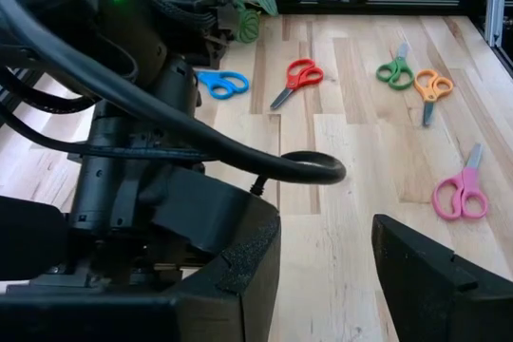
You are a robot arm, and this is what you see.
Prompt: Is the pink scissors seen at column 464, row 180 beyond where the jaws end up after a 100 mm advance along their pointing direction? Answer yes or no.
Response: Yes.

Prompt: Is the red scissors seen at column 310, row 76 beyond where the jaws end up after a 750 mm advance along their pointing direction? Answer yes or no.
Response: No.

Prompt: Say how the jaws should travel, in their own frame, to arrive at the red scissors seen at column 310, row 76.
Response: Right: 5 mm; up: 35 mm; forward: 396 mm.

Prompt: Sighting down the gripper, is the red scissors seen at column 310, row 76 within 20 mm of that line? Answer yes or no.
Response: No.

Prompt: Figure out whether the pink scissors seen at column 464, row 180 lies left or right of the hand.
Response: Right.

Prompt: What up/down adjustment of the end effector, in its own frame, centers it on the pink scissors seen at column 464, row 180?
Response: Down: 71 mm.

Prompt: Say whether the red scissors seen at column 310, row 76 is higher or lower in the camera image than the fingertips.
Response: Higher.

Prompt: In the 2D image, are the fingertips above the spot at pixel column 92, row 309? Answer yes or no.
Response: Yes.

